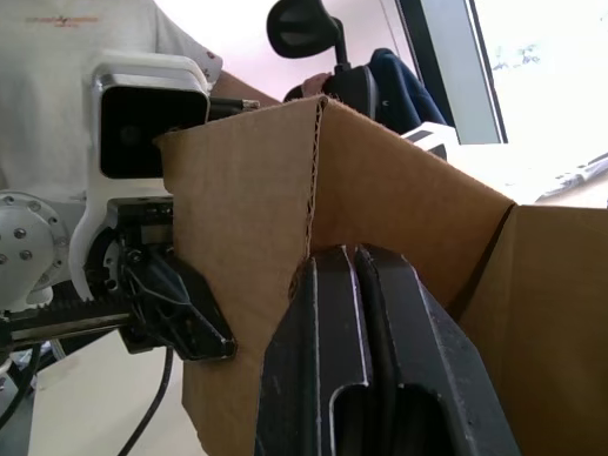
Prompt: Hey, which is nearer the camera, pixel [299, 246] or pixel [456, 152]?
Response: Pixel [299, 246].

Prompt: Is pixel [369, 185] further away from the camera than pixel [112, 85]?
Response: No.

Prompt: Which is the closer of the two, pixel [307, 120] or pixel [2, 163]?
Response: Pixel [307, 120].

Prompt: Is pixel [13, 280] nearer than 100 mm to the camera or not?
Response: No.

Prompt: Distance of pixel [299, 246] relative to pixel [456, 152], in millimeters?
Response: 736 mm.

